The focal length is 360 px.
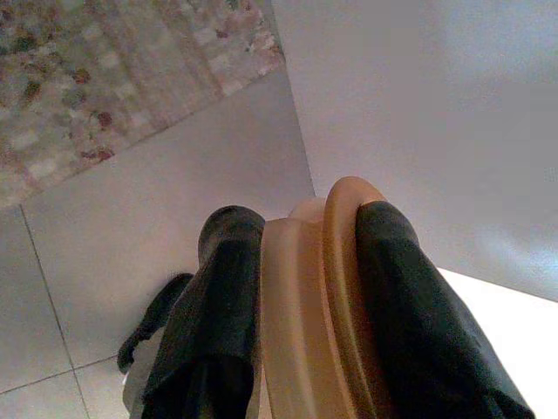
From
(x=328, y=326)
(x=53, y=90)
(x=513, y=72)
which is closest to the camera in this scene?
(x=328, y=326)

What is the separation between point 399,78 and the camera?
13.78 inches

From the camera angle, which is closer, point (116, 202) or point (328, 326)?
point (328, 326)

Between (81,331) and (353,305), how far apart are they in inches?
25.59

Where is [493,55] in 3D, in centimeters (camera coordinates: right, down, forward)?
(15.1, -11.1, 25.2)

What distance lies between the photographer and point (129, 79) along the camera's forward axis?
572 millimetres

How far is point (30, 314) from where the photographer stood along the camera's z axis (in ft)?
1.859

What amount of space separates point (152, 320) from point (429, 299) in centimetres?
60.6

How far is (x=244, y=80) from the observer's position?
0.610 m

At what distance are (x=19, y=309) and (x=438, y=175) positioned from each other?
639mm

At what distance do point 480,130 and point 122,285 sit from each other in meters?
0.564

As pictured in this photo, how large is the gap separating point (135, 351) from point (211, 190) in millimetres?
291

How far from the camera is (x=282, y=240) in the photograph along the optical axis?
0.259 feet

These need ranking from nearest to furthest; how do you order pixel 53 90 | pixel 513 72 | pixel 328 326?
pixel 328 326 → pixel 513 72 → pixel 53 90

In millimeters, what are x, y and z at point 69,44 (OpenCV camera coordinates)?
(-330, -256, 547)

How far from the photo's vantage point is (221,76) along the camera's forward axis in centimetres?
60.1

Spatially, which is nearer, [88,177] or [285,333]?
[285,333]

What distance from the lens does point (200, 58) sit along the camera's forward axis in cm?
59.2

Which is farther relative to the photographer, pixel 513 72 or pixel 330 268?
pixel 513 72

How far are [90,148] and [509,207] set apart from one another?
1.893 ft

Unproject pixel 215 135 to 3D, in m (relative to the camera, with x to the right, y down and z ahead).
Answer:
(-0.114, -0.127, 0.610)

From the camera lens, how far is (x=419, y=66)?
0.321m

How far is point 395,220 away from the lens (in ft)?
0.274
